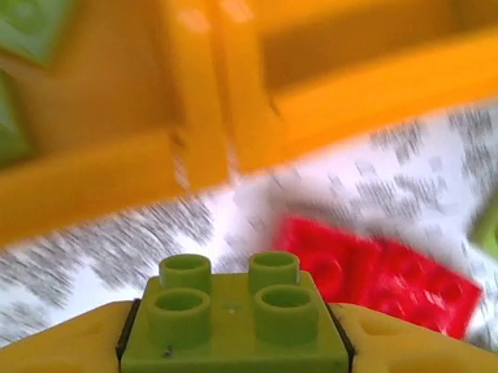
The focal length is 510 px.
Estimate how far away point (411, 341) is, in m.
0.074
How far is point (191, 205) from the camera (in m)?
0.189
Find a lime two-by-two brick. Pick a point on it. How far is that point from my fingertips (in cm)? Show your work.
Where the fingertips would meet: at (233, 330), depth: about 9.4 cm
Lime two-by-two brick: at (233, 352), depth: about 7.3 cm
Forward = object depth - fingertip depth = 7.3 - 9.4 = -2.1 cm
Right of the fingertips: about 0.0 cm
Down from the fingertips: about -0.4 cm
Straight-line distance = sqrt(forward^2 + right^2 + down^2) = sqrt((-2.1)^2 + 0.0^2 + (-0.4)^2) = 2.1 cm
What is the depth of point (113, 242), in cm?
18.5
